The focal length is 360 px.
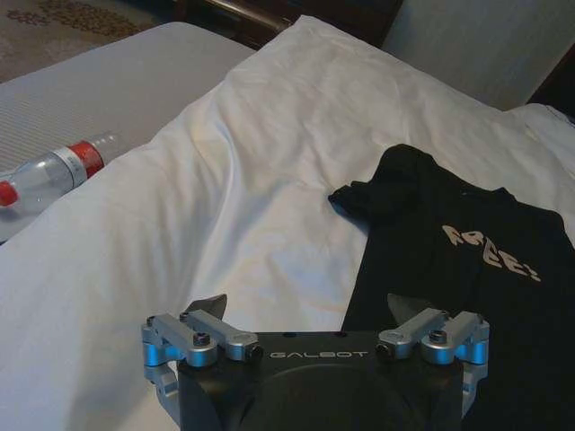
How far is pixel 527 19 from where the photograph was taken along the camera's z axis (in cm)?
296.5

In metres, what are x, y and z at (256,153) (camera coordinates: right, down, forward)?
(-0.048, -0.097, 0.524)

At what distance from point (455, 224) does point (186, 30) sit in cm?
135.9

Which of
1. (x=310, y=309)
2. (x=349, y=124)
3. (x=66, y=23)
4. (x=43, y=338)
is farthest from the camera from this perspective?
(x=66, y=23)

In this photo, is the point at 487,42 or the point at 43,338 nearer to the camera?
the point at 43,338

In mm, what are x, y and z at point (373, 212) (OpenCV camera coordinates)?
(109, -10, 456)

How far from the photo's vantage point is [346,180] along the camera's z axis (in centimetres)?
56.1

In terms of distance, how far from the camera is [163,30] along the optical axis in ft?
4.42

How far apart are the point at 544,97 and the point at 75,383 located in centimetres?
396.4

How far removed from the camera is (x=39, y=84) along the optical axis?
0.80 metres

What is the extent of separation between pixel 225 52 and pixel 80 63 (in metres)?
0.60

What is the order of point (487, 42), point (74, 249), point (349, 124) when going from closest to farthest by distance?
point (74, 249) < point (349, 124) < point (487, 42)

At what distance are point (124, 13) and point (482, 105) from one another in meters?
2.60

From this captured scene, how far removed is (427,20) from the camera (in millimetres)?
3076

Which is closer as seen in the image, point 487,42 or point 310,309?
point 310,309

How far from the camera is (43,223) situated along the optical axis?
0.30 m

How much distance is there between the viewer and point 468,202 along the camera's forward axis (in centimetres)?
63.1

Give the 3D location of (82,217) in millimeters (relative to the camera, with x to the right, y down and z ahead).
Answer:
(-181, -2, 308)

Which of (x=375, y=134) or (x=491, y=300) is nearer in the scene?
(x=491, y=300)

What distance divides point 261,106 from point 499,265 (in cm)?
46.2

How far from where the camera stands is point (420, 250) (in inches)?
17.65

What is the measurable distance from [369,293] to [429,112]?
0.82 metres

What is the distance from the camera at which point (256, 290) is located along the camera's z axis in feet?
1.15
